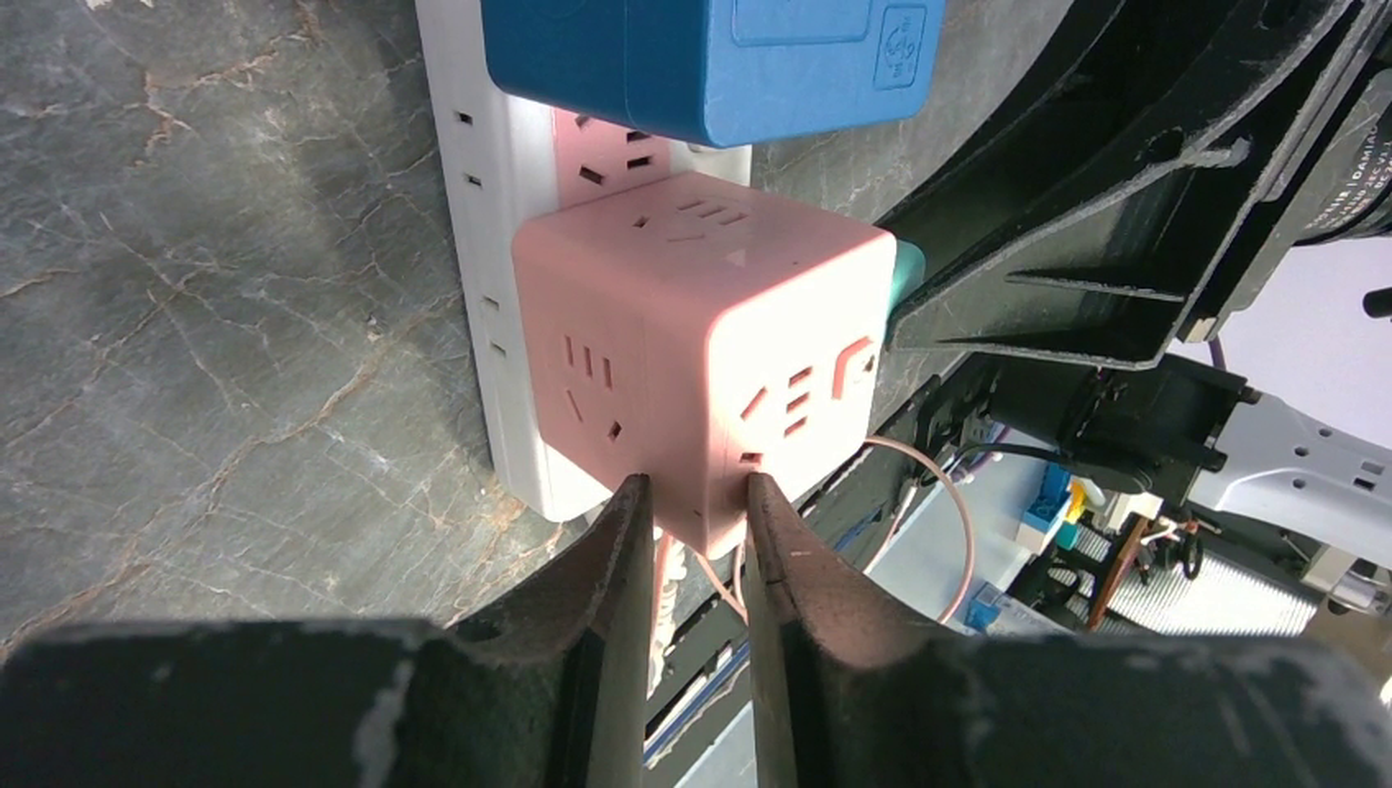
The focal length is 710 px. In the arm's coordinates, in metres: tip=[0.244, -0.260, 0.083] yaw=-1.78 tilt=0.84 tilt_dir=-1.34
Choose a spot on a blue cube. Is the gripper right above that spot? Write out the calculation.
Blue cube: pixel (713, 73)
Where the gripper would land: (496, 358)
Error right in the image ≈ -0.008 m, ignoring height (the point only appears right of the landing spot because of the viewpoint)
Error up in the image ≈ 0.081 m
Image right, in the arm's axes = (cos(yaw), sin(yaw)) = (cos(-1.78), sin(-1.78)) = (-0.208, -0.978)
Image up, in the arm's axes = (-sin(yaw), cos(yaw)) = (0.978, -0.208)
Move = error right × image right + error up × image up = -0.008 × (-0.208, -0.978) + 0.081 × (0.978, -0.208) = (0.081, -0.009) m
Target = tip + move = (0.244, -0.260) + (0.081, -0.009) = (0.325, -0.269) m
Length of the move = √(0.081² + (-0.009)²) = 0.081 m
Lined up (within 0.02 m)? 0.081 ≥ 0.02, so no
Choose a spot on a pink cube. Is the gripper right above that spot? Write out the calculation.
Pink cube: pixel (703, 288)
Where the gripper would land: (496, 358)
Error right in the image ≈ -0.001 m
Error up in the image ≈ 0.046 m
Image right, in the arm's axes = (cos(yaw), sin(yaw)) = (cos(-1.78), sin(-1.78)) = (-0.208, -0.978)
Image up, in the arm's axes = (-sin(yaw), cos(yaw)) = (0.978, -0.208)
Move = error right × image right + error up × image up = -0.001 × (-0.208, -0.978) + 0.046 × (0.978, -0.208) = (0.045, -0.009) m
Target = tip + move = (0.244, -0.260) + (0.045, -0.009) = (0.289, -0.269) m
Length of the move = √(0.045² + (-0.009)²) = 0.046 m
Lined up (within 0.02 m)? 0.046 ≥ 0.02, so no
